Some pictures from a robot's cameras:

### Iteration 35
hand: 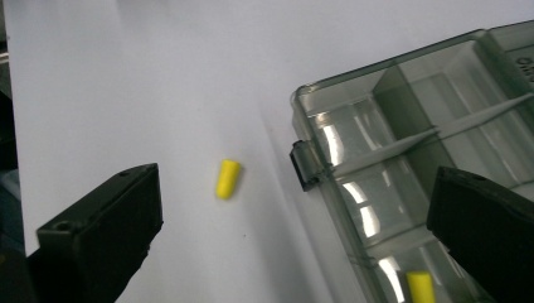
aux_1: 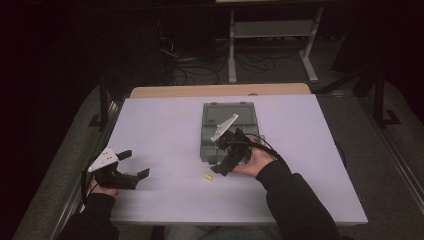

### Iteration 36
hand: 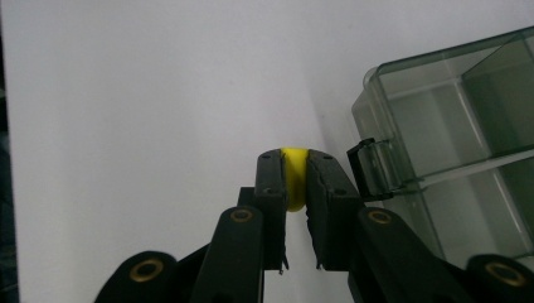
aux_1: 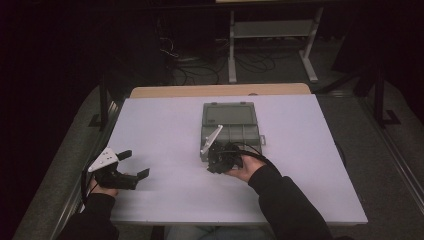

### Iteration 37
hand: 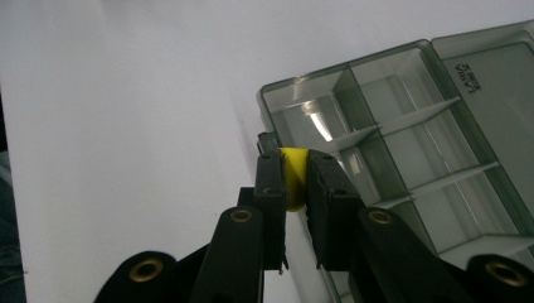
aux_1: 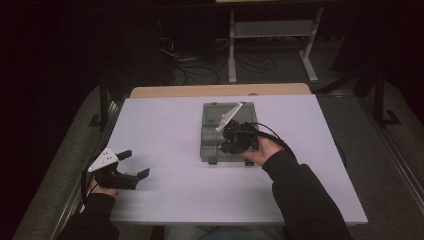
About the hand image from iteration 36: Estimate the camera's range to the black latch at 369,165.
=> 117 mm
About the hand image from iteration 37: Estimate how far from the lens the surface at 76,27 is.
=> 235 mm
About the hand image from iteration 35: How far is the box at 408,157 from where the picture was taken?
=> 181 mm
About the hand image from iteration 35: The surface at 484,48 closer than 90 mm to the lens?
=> nope
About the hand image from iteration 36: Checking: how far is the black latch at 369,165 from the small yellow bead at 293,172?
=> 44 mm
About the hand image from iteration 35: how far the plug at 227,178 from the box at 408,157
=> 120 mm
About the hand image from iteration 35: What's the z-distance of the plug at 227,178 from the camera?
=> 173 mm
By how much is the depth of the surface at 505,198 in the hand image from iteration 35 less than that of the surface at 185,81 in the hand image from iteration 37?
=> 160 mm
